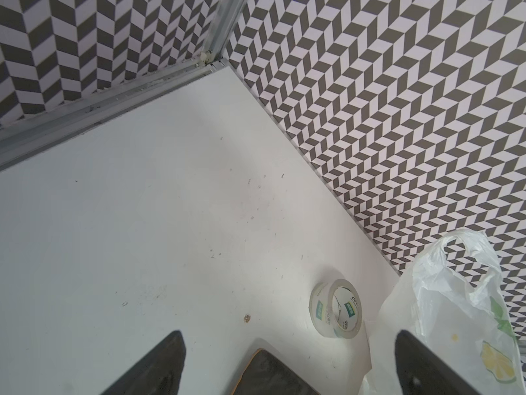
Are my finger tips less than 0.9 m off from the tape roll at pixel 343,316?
Yes.
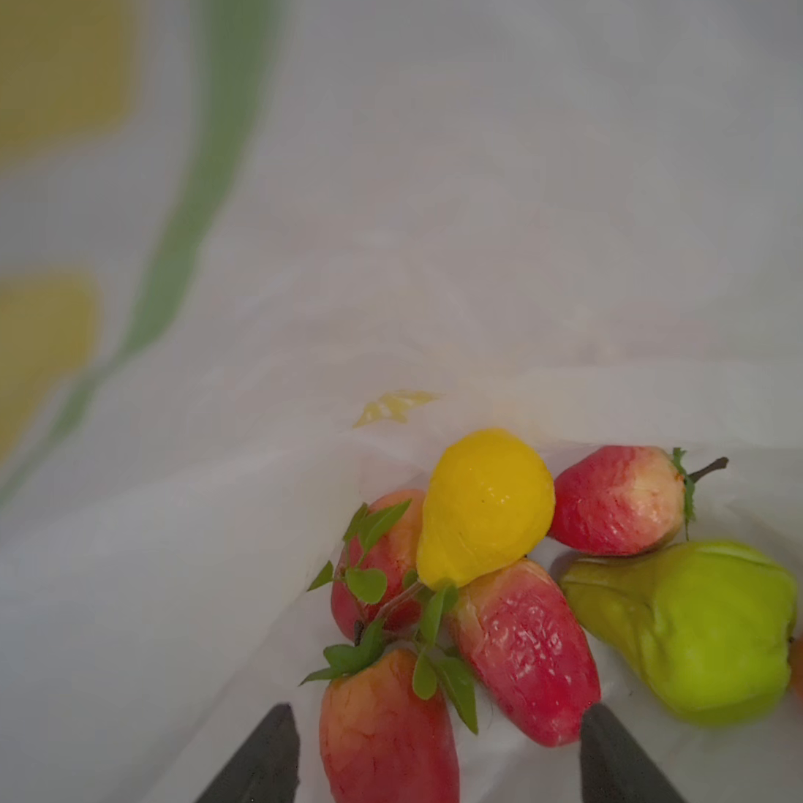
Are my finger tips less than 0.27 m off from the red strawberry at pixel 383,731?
Yes.
